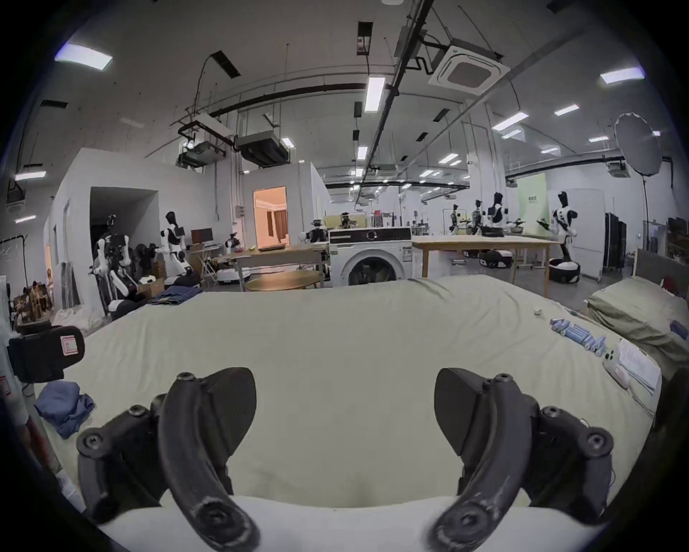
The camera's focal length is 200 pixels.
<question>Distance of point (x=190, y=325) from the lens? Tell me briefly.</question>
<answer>The depth is 0.59 meters.</answer>
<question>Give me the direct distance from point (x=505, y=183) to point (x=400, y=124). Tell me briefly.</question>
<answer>Around 4.67 meters.</answer>
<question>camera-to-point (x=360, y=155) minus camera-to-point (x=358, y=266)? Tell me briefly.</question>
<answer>Around 5.12 meters, I think.</answer>
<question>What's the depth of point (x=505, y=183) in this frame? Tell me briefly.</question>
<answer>Point (x=505, y=183) sits about 4.75 meters away.</answer>
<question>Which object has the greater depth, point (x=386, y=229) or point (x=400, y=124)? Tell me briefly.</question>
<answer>It would be point (x=400, y=124).</answer>
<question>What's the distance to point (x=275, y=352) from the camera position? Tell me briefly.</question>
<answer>I'd estimate 0.46 meters.</answer>
